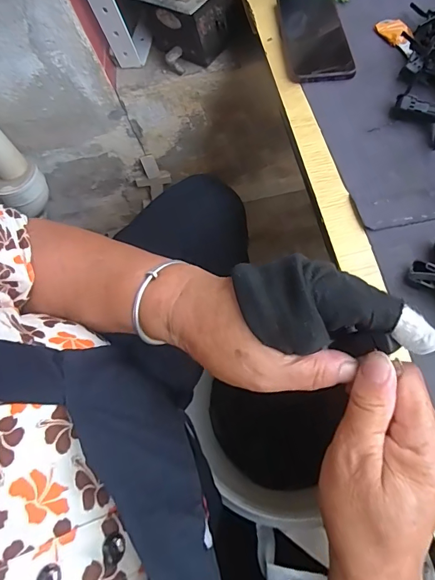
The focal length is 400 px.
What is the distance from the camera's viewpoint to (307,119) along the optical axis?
395mm

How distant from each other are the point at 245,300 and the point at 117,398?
0.350 ft

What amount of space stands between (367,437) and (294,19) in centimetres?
66.9

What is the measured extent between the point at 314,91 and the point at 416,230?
198 mm

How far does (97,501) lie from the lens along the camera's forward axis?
10.16 inches

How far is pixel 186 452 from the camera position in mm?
300

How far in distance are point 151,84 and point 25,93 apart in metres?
0.186

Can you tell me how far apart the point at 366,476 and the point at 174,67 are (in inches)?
22.54

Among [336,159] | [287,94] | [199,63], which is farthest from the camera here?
[199,63]

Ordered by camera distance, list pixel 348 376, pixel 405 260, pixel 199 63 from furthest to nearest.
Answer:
pixel 199 63 > pixel 405 260 > pixel 348 376

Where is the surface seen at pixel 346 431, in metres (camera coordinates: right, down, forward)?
(0.071, 0.069, 0.234)

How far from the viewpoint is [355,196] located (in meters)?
0.356

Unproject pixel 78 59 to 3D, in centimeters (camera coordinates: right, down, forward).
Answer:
(-19.9, -33.3, 51.7)

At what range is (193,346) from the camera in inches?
10.03

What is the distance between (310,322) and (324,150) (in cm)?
24.0

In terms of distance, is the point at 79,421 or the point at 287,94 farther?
the point at 287,94

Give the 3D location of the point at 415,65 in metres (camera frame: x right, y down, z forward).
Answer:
(0.223, -0.252, 0.379)

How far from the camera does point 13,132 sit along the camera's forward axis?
62.9cm

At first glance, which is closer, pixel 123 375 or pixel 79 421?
pixel 79 421

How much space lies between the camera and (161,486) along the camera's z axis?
0.270 m

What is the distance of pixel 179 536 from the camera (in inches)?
10.10

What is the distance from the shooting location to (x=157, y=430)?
29.3cm

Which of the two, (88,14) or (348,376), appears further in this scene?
(88,14)
